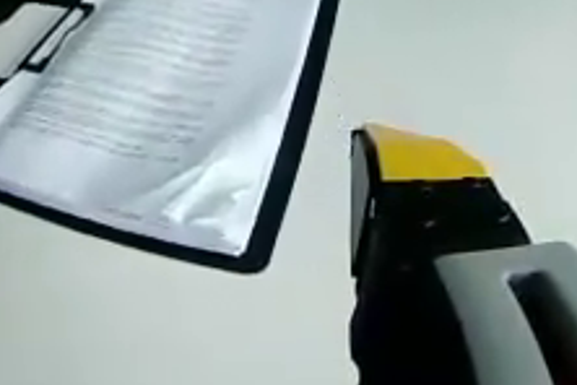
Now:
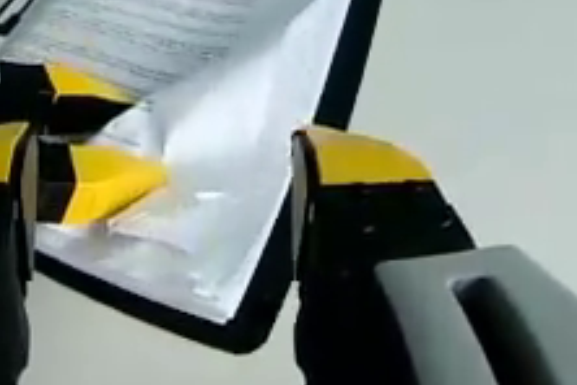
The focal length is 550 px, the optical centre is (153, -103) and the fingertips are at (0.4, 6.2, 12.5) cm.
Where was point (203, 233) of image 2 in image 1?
[216, 196]
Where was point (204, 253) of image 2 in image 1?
[214, 207]
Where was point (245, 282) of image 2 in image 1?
[251, 224]
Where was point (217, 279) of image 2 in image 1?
[228, 222]
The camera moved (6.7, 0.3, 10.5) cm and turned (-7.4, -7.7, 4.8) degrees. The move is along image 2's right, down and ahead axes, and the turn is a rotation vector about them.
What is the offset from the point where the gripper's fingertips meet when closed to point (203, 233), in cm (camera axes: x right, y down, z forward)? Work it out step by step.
In image 1: (216, 196)
Lens distortion: large, but it mostly cancels out here
Without the rotation = (216, 196) rotated by (7.4, 7.7, -4.8) degrees = (308, 107)
Disparity in y = 107 - 233 = -126 px
Pixels from centre = 107 - (-103) = 210 px
Depth = (focal length · move down - pixels from centre · move ahead) / disparity = (550 · 0.3 - 210 · 10.5) / (-126) = (165 - 2205) / (-126) = -2040 / (-126) = 16.2 cm
Right of the camera ≈ 1.7 cm
Down from the camera ≈ 11.5 cm
Offset = (right, down, depth) - fingertips = (1.7, 11.5, 16.2) - (0.4, 6.2, 12.5) = (1.3, 5.3, 3.7) cm
If I closed now, would that point be between the fingertips? no
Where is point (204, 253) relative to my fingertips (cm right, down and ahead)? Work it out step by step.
In image 1: (214, 207)
Lens distortion: large, but it mostly cancels out here
Without the rotation = (214, 207) rotated by (7.4, 7.7, -4.8) degrees = (307, 117)
Disparity in y = 117 - 253 = -136 px
Pixels from centre = 117 - (-103) = 220 px
Depth = (focal length · move down - pixels from centre · move ahead) / disparity = (550 · 0.3 - 220 · 10.5) / (-136) = (165 - 2310) / (-136) = -2145 / (-136) = 15.8 cm
Right of the camera ≈ 1.7 cm
Down from the camera ≈ 12.1 cm
Offset = (right, down, depth) - fingertips = (1.7, 12.1, 15.8) - (0.4, 6.2, 12.5) = (1.3, 5.9, 3.3) cm
If I closed now, would that point be between the fingertips? no
